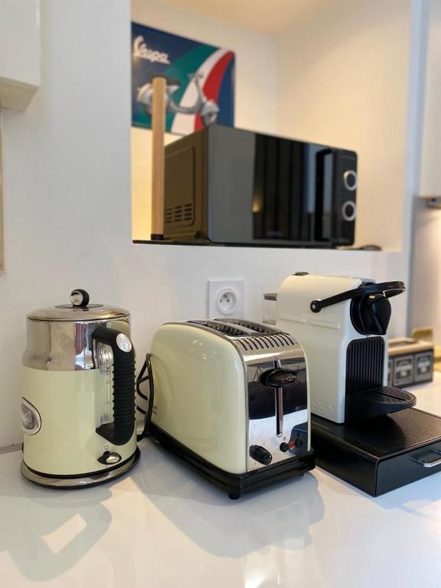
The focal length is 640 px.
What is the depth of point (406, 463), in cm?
82.4
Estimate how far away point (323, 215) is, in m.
1.282
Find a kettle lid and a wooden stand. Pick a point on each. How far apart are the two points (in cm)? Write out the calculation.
Kettle lid: pixel (78, 310), depth ≈ 80.8 cm
Wooden stand: pixel (158, 158), depth ≈ 111.2 cm
Difference across the image ≈ 26.6 cm
Depth difference = 111.2 - 80.8 = 30.4 cm
Straight-line distance = √(difference across the image² + depth difference²) = √(26.6² + 30.4²) = 40.4 cm
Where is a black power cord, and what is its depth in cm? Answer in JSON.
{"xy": [145, 398], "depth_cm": 100.7}
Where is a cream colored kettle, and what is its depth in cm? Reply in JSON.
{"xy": [78, 395], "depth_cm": 79.4}
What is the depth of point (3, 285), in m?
0.907
